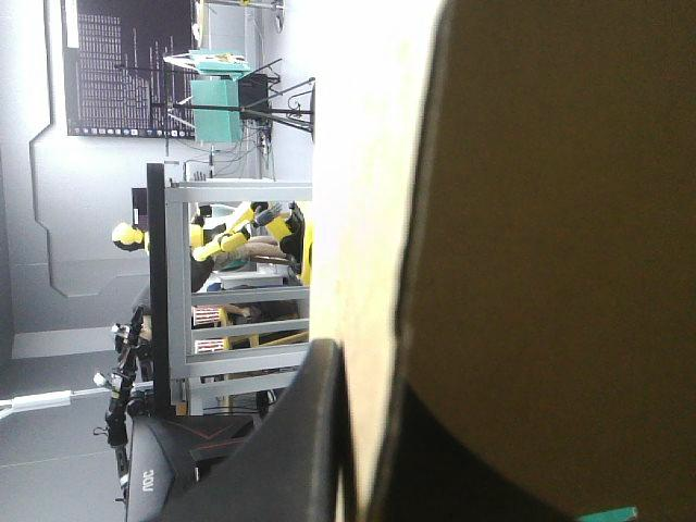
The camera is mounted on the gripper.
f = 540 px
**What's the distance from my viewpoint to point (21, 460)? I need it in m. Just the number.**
3.47

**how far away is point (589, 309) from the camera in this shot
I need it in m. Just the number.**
0.09

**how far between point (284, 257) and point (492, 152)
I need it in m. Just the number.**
3.25

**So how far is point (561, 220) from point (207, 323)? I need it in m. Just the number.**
2.79

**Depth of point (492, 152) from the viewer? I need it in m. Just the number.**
0.08

